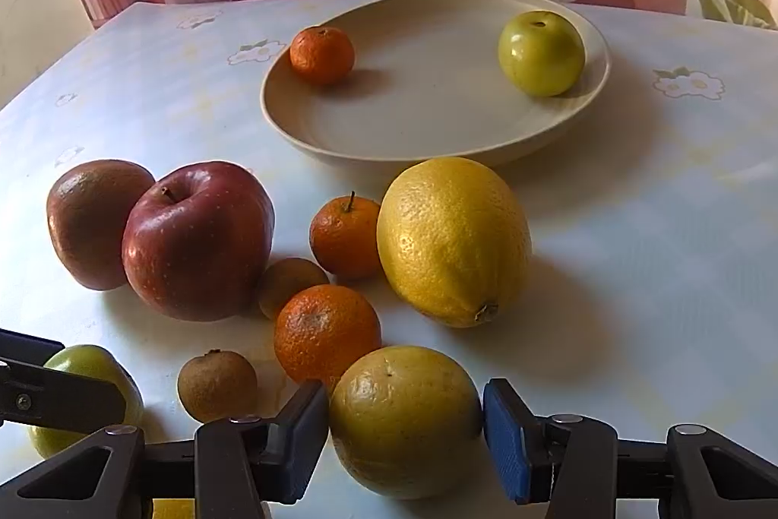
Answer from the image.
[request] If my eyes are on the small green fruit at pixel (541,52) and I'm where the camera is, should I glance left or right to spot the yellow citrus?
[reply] Left
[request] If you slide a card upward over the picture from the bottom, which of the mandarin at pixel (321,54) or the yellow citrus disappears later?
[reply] The mandarin
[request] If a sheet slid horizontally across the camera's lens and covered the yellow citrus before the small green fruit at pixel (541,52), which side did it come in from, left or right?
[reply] Left
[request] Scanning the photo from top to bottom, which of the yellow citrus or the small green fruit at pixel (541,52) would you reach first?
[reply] The small green fruit
